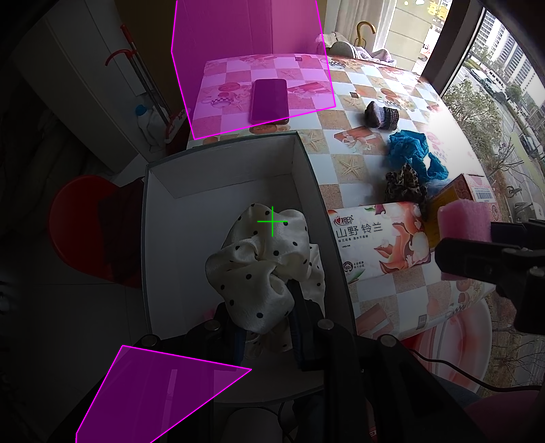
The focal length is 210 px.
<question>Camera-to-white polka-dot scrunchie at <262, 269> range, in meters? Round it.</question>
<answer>0.09</answer>
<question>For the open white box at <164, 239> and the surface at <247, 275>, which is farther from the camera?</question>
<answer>open white box at <164, 239></answer>
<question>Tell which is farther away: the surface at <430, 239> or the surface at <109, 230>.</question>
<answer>surface at <109, 230></answer>
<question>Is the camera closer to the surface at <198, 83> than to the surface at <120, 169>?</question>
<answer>Yes</answer>
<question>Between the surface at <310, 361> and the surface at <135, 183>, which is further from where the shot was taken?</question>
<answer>surface at <135, 183></answer>
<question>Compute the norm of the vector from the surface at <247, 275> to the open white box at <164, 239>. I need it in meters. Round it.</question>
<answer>0.22</answer>
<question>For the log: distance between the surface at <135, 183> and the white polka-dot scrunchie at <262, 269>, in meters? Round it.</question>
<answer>0.73</answer>
